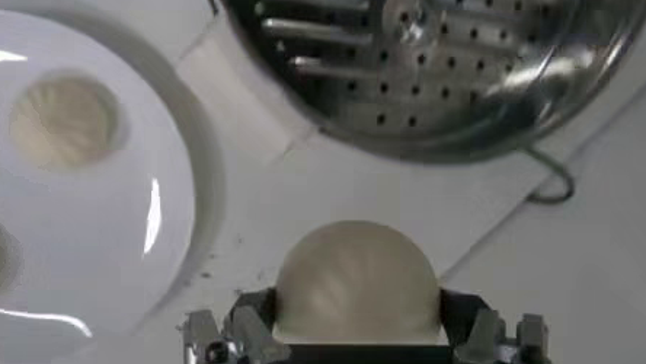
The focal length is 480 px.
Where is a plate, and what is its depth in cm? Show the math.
Pixel: (92, 226)
Endpoints: (29, 16), (29, 363)
Size in the image = 363 − 16 = 347 px
Real size ≈ 32.4 cm
Distance from the camera = focal length × real size ÷ size in the image = 480 × 32.4 ÷ 347 = 44.8 cm
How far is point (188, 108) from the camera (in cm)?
45.9
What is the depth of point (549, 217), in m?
0.57
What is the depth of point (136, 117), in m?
0.43
